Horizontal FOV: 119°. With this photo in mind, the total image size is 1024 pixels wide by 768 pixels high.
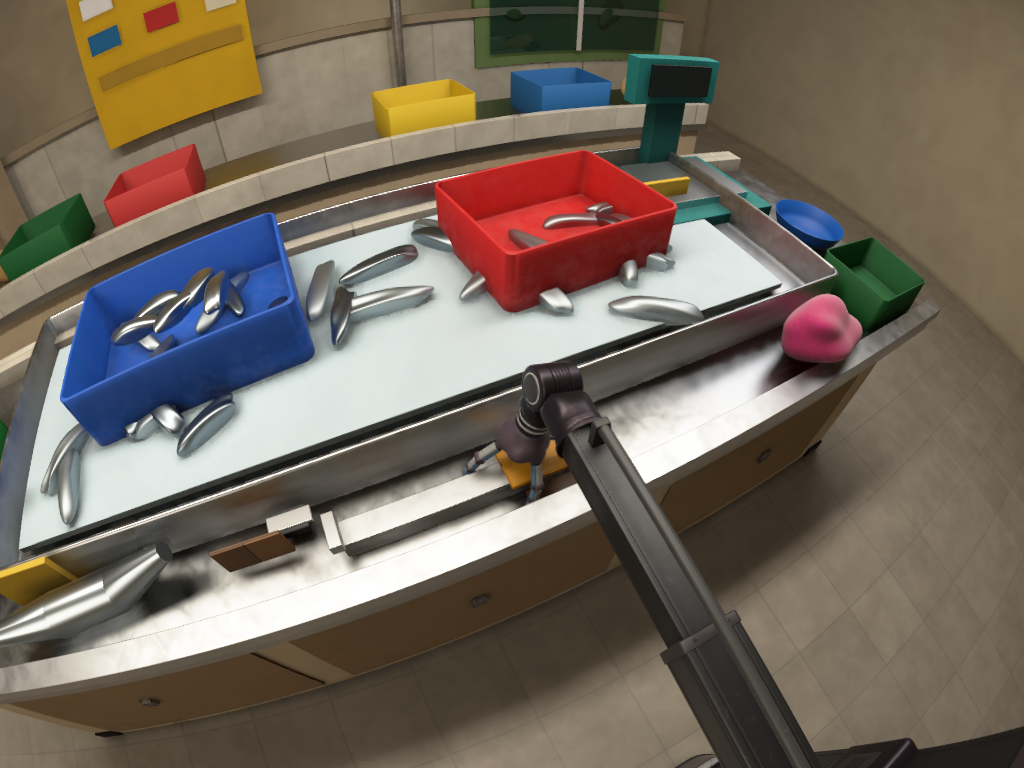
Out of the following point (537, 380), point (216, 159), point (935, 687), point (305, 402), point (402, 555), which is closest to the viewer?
point (537, 380)

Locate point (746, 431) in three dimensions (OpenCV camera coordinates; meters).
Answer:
(0.486, 0.099, 0.942)

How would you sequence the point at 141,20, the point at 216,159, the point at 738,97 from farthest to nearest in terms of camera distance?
the point at 738,97
the point at 216,159
the point at 141,20

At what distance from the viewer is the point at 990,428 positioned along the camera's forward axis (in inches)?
77.76

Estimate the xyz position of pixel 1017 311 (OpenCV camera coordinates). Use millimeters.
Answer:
(3847, -552, 2305)

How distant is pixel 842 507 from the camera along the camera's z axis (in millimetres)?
1738

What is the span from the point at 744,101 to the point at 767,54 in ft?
2.029

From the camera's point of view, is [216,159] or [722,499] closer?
[722,499]

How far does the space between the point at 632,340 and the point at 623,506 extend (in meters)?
0.644

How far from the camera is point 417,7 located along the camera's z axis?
3.092 metres

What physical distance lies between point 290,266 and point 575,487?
3.132 ft

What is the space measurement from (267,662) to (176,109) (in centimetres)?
297.6

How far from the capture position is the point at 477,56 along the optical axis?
2897mm

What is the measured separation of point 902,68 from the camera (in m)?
2.466

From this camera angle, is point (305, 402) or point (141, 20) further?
point (141, 20)

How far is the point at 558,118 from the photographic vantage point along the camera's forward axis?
220.7 cm

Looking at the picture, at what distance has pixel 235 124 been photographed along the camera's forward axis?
2523 millimetres

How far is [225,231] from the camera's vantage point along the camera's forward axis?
1.134 metres

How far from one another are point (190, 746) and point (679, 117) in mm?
2839

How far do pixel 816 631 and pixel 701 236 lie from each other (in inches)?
57.56

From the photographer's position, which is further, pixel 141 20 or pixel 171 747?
pixel 141 20

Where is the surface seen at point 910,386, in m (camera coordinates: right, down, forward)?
(2.291, 0.014, 2.190)

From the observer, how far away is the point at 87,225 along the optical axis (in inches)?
70.15
